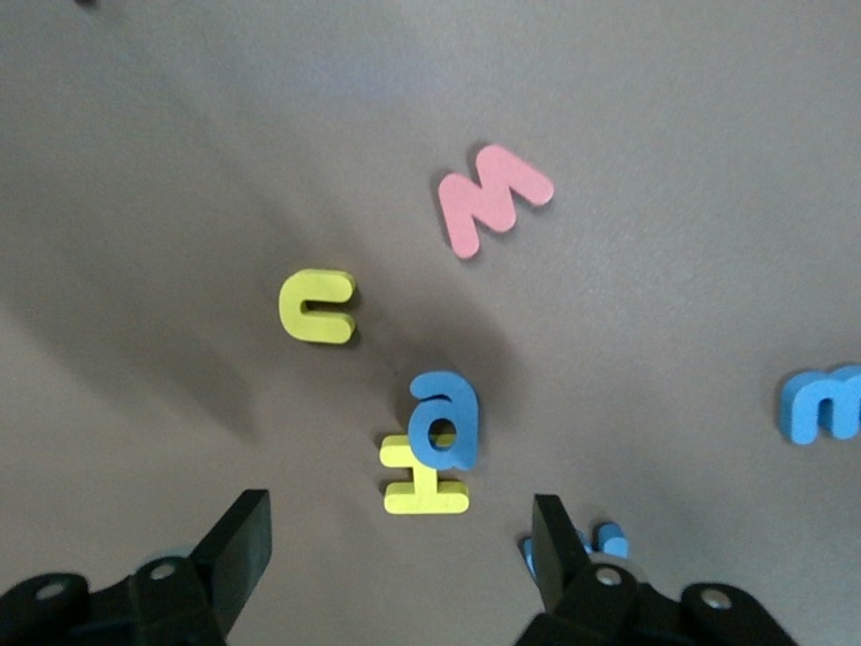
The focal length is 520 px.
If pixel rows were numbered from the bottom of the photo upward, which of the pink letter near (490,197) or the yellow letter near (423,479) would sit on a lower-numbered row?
the yellow letter
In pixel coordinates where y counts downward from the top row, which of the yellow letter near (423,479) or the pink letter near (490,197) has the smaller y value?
the pink letter
